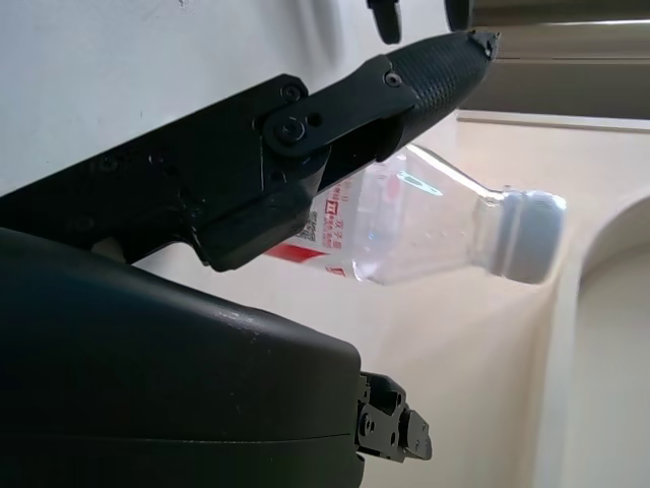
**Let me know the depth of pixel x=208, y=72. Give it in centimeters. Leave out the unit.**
20.3

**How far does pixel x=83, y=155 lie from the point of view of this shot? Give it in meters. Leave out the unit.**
0.157

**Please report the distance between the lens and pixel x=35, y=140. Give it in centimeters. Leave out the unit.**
14.0

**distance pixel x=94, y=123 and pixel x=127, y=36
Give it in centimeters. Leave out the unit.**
3.9

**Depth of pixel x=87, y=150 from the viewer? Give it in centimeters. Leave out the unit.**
15.8

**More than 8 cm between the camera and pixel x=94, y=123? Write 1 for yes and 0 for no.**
1

